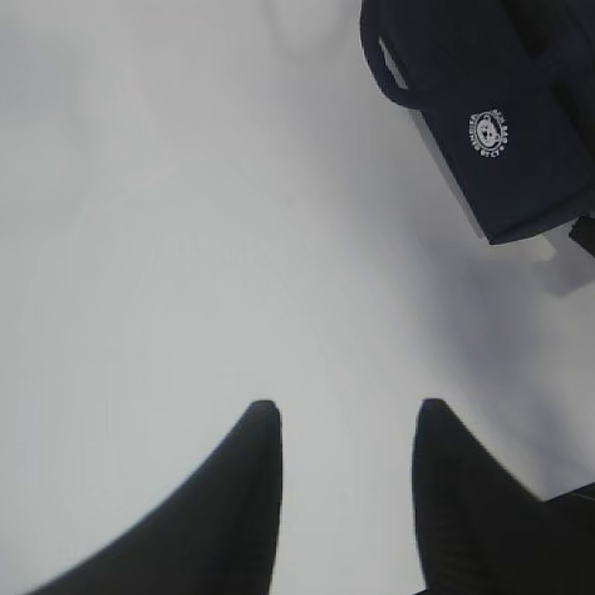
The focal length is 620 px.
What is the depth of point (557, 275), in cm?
48.7
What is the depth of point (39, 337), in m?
0.441
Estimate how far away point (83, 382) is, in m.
0.439
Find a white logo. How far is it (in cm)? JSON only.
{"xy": [486, 126], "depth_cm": 41.2}
